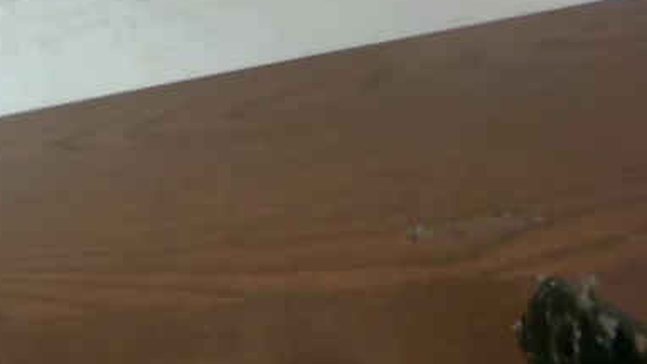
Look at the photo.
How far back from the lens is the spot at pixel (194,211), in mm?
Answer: 415 millimeters
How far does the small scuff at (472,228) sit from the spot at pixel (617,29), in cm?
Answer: 29.0 centimeters
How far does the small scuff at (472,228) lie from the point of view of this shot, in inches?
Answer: 14.0 inches
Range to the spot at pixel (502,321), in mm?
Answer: 299 millimeters
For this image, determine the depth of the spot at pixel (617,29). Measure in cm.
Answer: 52.1 centimeters
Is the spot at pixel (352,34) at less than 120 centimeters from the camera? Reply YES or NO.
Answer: YES
